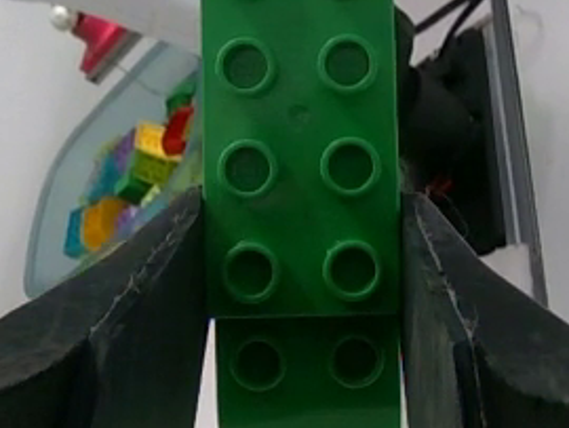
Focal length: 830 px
How much farther the surface at x=142, y=152 is than the surface at x=186, y=292 from the camera: 33.5 inches.
Along the camera's viewing axis, the long green brick located at x=302, y=140 is 5.0 inches out.
From the viewpoint of this photo, the surface at x=382, y=228 is 5.1 inches away.
